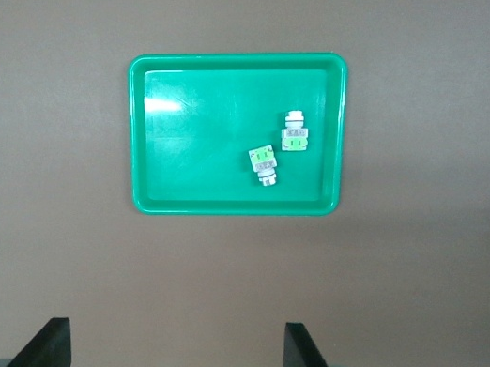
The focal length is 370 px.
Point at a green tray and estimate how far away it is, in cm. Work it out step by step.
Pixel: (203, 108)
Edge pixels: (130, 134), (342, 134)
Apparent span = 342 − 130 = 212 px
True span ≈ 33.5 cm
Depth = focal length × true span ÷ apparent span = 370 × 33.5 ÷ 212 = 58.5 cm
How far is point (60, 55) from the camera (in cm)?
58.5
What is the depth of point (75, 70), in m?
0.589
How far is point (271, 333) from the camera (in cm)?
67.0
